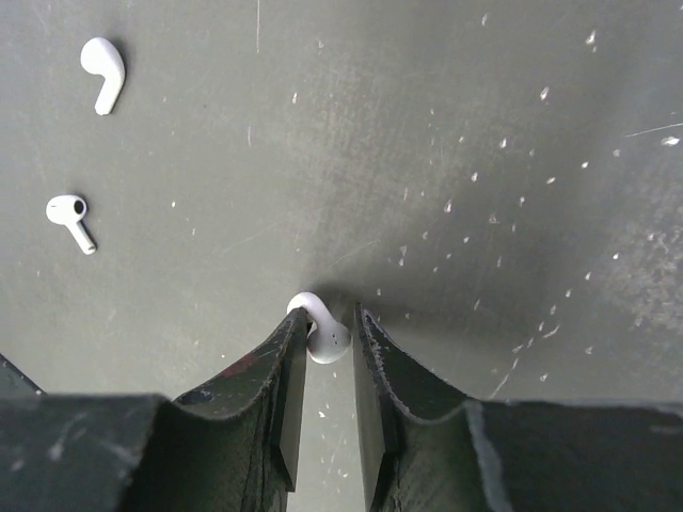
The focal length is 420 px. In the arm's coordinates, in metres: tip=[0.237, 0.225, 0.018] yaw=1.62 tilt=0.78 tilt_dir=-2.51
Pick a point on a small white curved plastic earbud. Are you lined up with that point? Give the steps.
Small white curved plastic earbud: pixel (331, 338)
Spot straight below the gripper: (335, 313)
Gap right in the picture ~ 0.000 m
Gap up in the picture ~ -0.008 m
Picture right, in the arm's axes = (cos(yaw), sin(yaw)) = (cos(1.62), sin(1.62)) = (-0.049, 0.999)
Picture up, in the arm's axes = (-sin(yaw), cos(yaw)) = (-0.999, -0.049)
Move = gap right * picture right + gap up * picture up = 0.000 * (-0.049, 0.999) + (-0.008) * (-0.999, -0.049) = (0.008, 0.000) m
New position = tip + move = (0.237, 0.225) + (0.008, 0.000) = (0.245, 0.225) m
Length of the move = sqrt(0.008**2 + 0.000**2) = 0.008 m
Lined up (within 0.02 m)? 0.008 < 0.02, so yes
